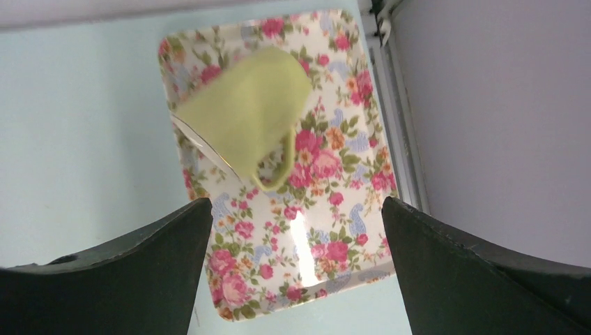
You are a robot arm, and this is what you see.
How far off is the mug at (x=240, y=114) from the hand's fingertips? Round it. Spell it out.
twelve centimetres

Along the gripper's forward direction, how far do the fingertips have left to the floral tray at (x=298, y=247)? Round it. Spell it out.
six centimetres

